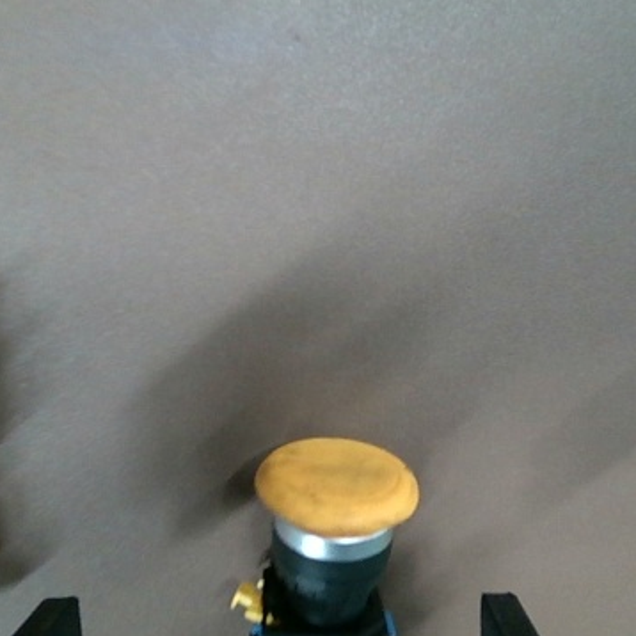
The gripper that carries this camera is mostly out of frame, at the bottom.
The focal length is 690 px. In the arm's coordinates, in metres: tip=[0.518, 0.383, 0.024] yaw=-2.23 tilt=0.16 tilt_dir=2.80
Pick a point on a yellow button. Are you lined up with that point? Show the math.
Yellow button: at (327, 612)
Going straight down, the gripper lands at: (282, 595)
Gap right in the picture ≈ 0.011 m
Gap up in the picture ≈ -0.003 m
Picture right, in the arm's axes = (cos(yaw), sin(yaw)) = (cos(-2.23), sin(-2.23)) = (-0.612, -0.790)
Picture up, in the arm's axes = (-sin(yaw), cos(yaw)) = (0.790, -0.612)
Move = gap right × picture right + gap up × picture up = 0.011 × (-0.612, -0.790) + (-0.003) × (0.790, -0.612) = (-0.009, -0.007) m
New position = tip + move = (0.518, 0.383) + (-0.009, -0.007) = (0.509, 0.376) m
Distance to move = √((-0.009)² + (-0.007)²) = 0.011 m
Lined up (within 0.02 m)? 0.011 < 0.02, so yes
